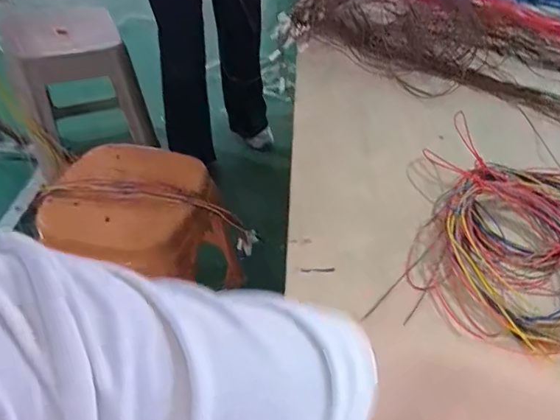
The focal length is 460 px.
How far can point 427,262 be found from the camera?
0.54m

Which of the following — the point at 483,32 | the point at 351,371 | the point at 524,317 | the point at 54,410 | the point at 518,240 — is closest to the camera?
the point at 54,410

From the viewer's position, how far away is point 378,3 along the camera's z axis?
965 millimetres

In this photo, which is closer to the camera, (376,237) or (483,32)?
(376,237)

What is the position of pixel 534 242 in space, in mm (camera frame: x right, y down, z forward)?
(330, 43, 558)

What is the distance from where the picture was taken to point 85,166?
0.95 m

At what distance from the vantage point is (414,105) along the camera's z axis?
2.393ft

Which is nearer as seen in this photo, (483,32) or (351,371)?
(351,371)

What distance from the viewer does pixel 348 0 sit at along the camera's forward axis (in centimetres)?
93.7

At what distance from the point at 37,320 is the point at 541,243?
1.869ft

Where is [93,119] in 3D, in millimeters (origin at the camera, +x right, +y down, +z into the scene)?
(-630, -316, 1708)

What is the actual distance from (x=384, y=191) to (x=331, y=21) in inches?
17.70

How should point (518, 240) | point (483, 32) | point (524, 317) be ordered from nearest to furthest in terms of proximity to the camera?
point (524, 317) → point (518, 240) → point (483, 32)

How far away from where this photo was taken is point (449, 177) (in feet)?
2.09

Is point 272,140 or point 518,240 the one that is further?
point 272,140

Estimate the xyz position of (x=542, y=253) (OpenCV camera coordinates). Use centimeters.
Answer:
(33.4, 5.6, 54.6)

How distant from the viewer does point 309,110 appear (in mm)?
822

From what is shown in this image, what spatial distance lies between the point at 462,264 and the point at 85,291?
0.45 m

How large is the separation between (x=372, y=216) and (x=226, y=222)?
0.46 meters

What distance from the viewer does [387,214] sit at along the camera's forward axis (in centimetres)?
60.5

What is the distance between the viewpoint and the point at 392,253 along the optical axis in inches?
21.67

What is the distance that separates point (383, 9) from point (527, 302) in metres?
0.70

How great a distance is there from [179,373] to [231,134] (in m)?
1.63
